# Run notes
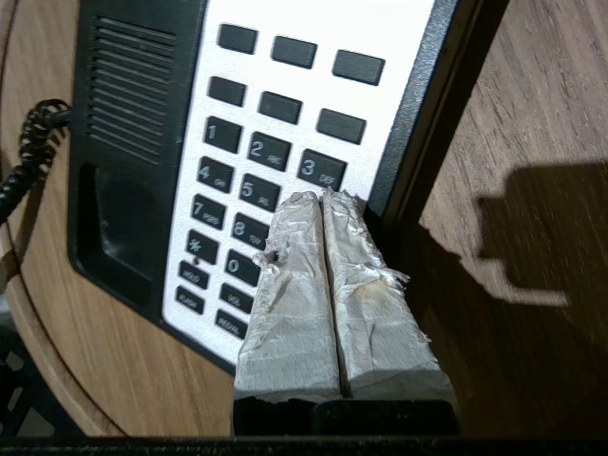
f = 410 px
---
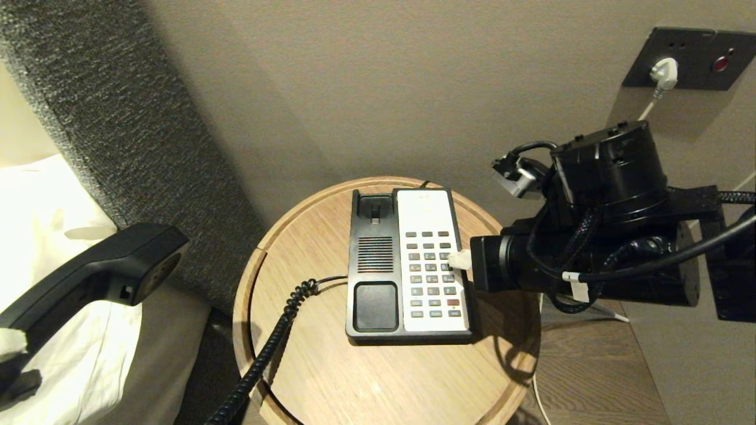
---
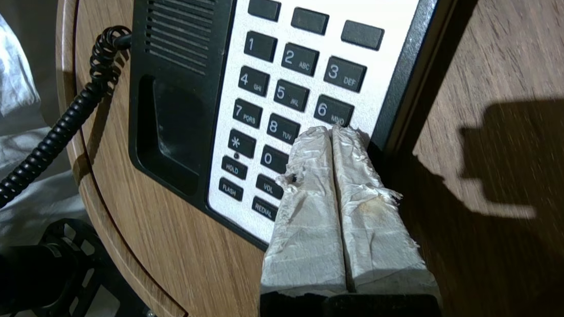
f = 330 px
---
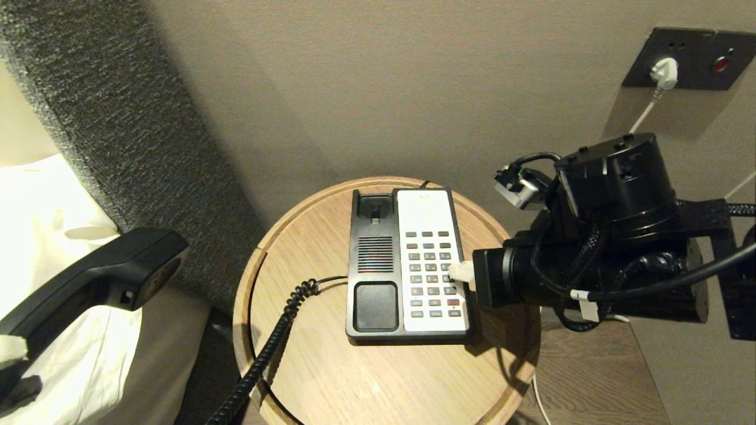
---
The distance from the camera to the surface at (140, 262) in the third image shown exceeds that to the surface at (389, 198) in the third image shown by 7 in.
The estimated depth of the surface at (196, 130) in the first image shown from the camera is 6 in.
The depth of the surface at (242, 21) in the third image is 6 in.
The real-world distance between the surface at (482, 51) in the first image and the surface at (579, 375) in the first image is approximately 5 in.
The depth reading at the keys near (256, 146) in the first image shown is 6 in.
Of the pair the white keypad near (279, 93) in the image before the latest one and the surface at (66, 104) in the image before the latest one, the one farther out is the surface at (66, 104) in the image before the latest one.
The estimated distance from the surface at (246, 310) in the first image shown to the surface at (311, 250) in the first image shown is 3 in.
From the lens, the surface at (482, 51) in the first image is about 6 in away.
